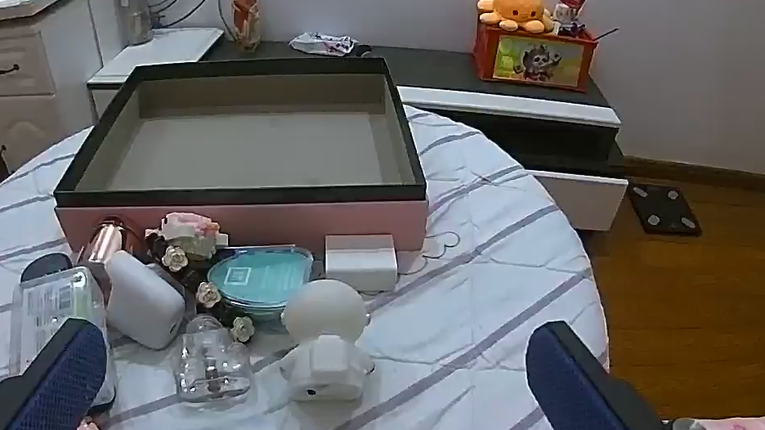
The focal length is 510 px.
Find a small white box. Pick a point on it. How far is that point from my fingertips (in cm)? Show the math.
Where the fingertips would meet: at (316, 322), depth ≈ 12.9 cm
Small white box: at (364, 263), depth ≈ 34.3 cm
Ahead = object depth − fingertip depth = 34.3 − 12.9 = 21.4 cm
Right of the fingertips ≈ 3.5 cm
Down from the fingertips ≈ 1.9 cm
Straight-line distance = √(ahead² + right² + down²) = √(21.4² + 3.5² + 1.9²) = 21.8 cm
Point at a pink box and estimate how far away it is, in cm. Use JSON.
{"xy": [301, 152], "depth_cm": 48.5}
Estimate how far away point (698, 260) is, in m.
1.247
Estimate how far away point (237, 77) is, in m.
0.544
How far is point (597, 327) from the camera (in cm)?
30.7
